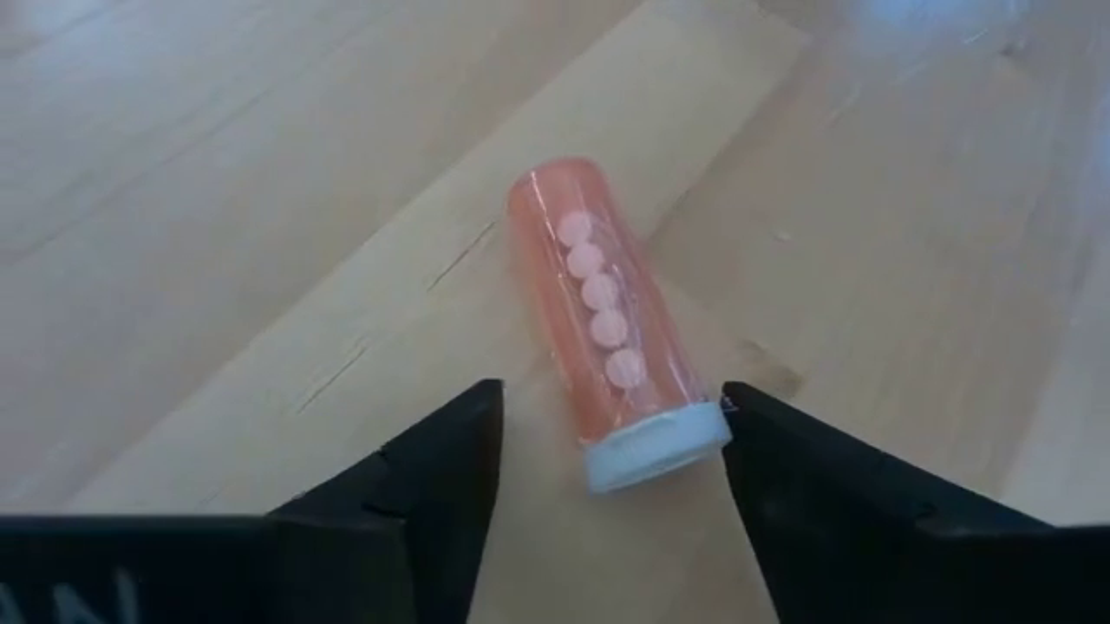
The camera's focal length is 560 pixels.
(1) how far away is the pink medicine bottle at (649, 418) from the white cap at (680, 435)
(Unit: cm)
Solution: 0.7 cm
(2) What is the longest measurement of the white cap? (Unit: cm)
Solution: 2.6 cm
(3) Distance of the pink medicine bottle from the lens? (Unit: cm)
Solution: 9.6 cm
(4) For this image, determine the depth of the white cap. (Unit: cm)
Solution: 9.1 cm
